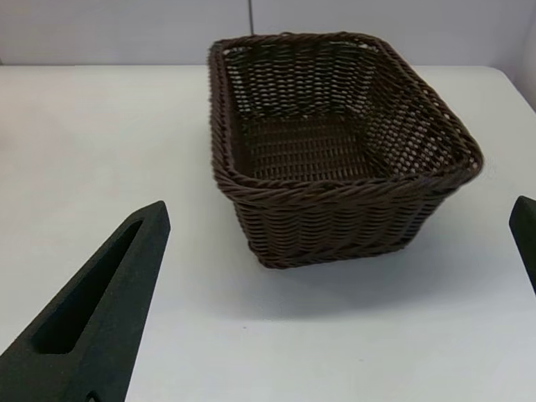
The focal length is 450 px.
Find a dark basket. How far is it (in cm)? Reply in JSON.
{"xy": [347, 152], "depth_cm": 48.4}
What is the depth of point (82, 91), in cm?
64.3
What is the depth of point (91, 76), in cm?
67.8
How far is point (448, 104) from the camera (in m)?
0.59
